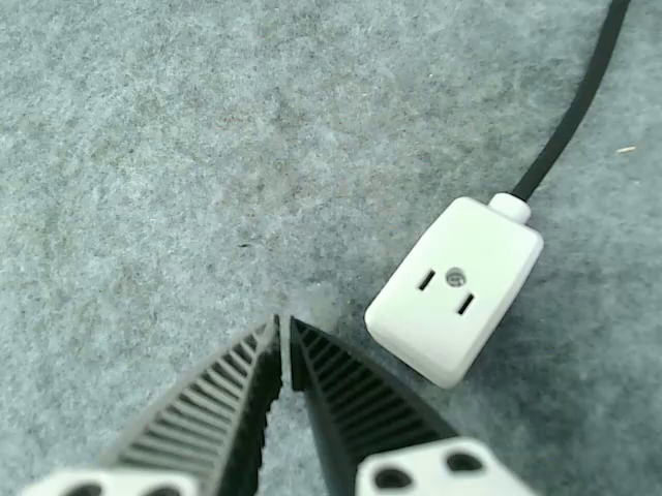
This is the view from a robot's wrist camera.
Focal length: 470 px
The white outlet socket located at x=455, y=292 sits 12 centimetres from the camera.
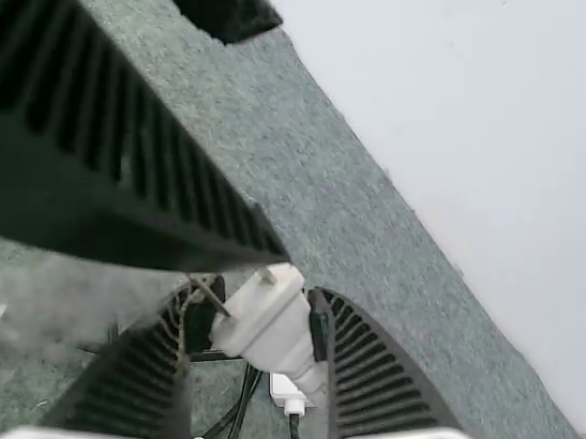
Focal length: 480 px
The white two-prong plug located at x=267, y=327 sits 10 centimetres from the camera.
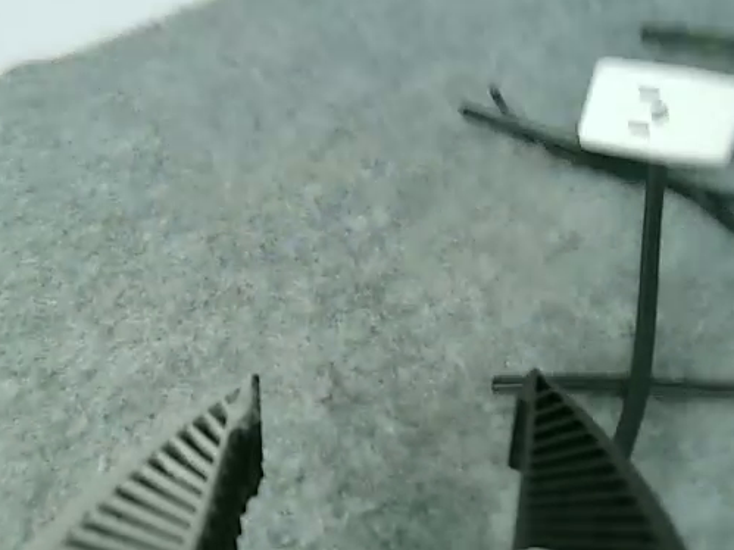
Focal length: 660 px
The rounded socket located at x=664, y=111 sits 23 centimetres from the camera.
